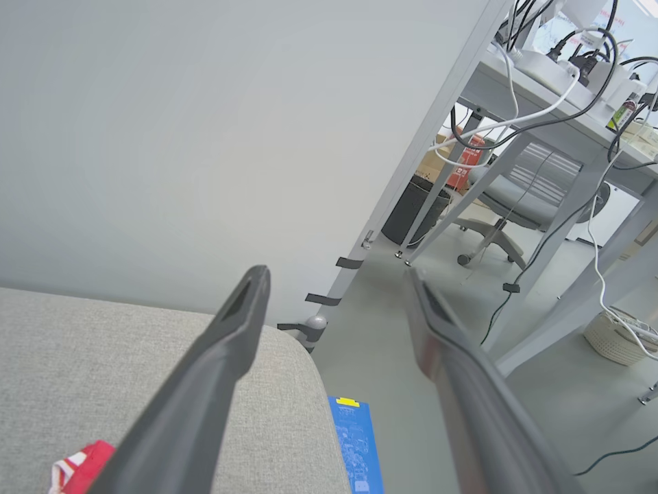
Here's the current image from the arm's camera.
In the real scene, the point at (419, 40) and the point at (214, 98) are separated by 26.0 cm, point to point.
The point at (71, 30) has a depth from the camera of 34.1 cm.
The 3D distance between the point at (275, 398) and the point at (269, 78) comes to 37.0 cm.
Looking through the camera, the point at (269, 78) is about 40.5 cm away.
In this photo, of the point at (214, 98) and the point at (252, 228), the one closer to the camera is the point at (214, 98).
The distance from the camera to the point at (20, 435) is 22.7 cm.
